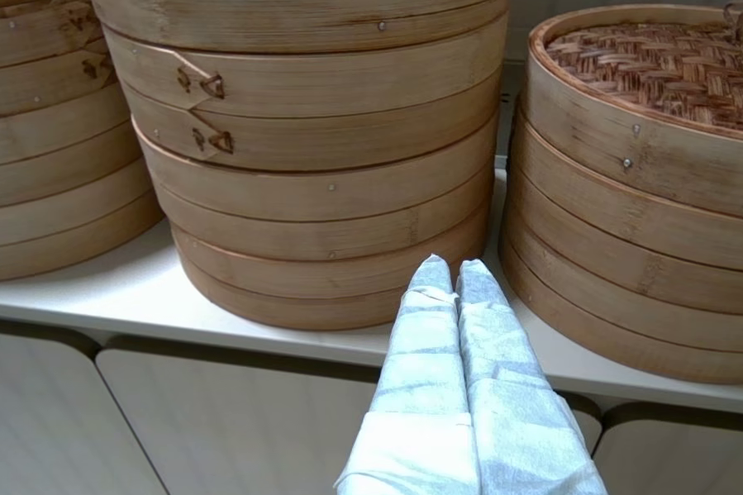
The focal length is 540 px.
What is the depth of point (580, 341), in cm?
39.2
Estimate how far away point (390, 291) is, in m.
0.392
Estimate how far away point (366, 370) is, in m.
0.416
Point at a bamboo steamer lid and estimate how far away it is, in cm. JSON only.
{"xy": [241, 24], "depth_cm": 26.3}
